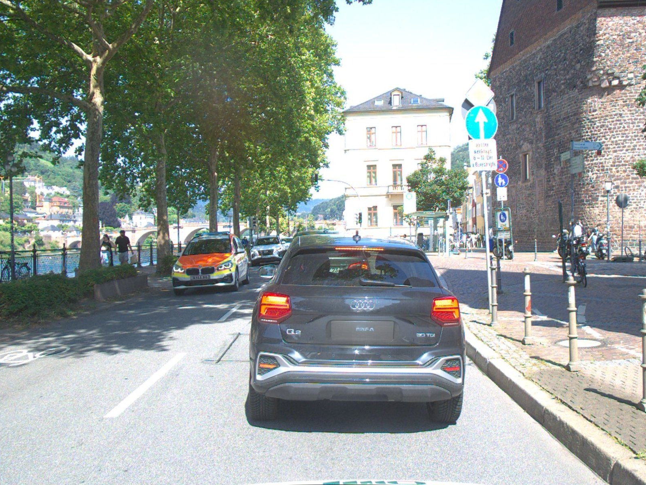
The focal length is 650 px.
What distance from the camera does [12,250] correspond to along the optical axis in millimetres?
19841

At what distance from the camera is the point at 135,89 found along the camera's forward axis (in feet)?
73.7

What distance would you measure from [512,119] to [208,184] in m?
24.1

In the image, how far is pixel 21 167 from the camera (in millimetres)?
22980

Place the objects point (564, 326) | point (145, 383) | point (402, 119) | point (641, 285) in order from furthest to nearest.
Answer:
point (402, 119)
point (641, 285)
point (564, 326)
point (145, 383)

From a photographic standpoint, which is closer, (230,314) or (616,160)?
(230,314)

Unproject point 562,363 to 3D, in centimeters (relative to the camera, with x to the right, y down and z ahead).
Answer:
(250, 120, 676)

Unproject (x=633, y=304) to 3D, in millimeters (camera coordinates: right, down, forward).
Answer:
(5473, 1046, 11366)

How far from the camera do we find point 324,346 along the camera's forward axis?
16.1 ft

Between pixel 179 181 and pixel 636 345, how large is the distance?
44.4 meters

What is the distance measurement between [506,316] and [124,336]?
612 cm

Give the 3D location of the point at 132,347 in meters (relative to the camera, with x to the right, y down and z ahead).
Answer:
(-2.72, 1.43, 9.39)

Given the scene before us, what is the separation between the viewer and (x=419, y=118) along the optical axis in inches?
2684

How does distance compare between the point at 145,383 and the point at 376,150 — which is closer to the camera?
the point at 145,383

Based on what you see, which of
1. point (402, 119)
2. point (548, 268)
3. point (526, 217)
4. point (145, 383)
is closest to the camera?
point (145, 383)

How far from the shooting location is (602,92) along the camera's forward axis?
3898 centimetres

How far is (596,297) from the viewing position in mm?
13033

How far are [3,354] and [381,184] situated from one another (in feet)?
199

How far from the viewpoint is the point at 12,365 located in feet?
27.6

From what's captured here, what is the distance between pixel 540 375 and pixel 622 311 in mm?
4971

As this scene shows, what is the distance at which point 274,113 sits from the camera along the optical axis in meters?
37.5

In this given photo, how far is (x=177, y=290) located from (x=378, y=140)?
50.7m

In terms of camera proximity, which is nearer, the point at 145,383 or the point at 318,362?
the point at 318,362
